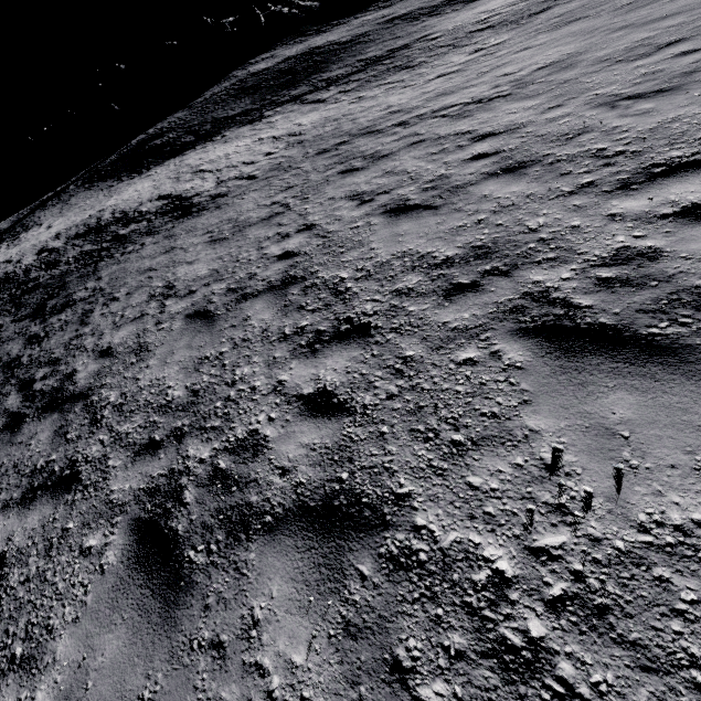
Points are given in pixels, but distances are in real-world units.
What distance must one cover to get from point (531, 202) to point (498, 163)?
1832 mm

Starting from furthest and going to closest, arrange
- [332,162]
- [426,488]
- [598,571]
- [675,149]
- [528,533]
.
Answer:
1. [332,162]
2. [675,149]
3. [426,488]
4. [528,533]
5. [598,571]

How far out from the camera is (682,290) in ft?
9.38

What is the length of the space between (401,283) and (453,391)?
1951mm

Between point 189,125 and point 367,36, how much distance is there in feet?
63.7

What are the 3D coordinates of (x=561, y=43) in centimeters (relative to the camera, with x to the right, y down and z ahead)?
(653, -950, 1094)

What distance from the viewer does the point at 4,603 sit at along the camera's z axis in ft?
11.4

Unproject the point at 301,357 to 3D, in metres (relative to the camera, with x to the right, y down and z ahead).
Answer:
(-0.59, 0.08, 4.28)

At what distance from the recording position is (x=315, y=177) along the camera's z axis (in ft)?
34.3

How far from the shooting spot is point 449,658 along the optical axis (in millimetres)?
1869

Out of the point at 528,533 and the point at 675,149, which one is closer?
the point at 528,533

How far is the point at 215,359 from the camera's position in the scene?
16.6ft

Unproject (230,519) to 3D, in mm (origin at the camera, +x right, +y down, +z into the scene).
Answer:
(-1038, 1461, 3052)

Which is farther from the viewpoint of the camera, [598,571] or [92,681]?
[92,681]

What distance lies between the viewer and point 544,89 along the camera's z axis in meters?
8.09

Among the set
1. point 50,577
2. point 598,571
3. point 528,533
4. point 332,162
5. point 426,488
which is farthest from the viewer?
point 332,162

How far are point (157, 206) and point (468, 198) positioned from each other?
58.4 feet

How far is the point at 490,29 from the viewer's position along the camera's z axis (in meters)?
19.1

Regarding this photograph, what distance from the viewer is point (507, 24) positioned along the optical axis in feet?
60.0

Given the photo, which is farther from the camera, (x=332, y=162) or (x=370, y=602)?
(x=332, y=162)

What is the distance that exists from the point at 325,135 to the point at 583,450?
1667cm

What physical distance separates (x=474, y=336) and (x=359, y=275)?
223cm

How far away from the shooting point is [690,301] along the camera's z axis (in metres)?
2.76
